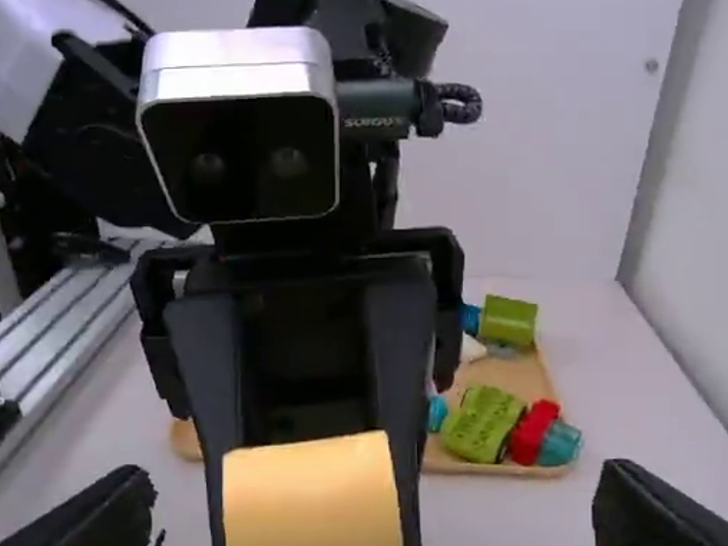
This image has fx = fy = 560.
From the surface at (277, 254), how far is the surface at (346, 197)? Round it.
3 centimeters
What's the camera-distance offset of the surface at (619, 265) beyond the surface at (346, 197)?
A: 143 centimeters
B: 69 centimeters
B
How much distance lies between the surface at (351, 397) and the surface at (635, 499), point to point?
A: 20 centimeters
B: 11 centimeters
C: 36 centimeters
B
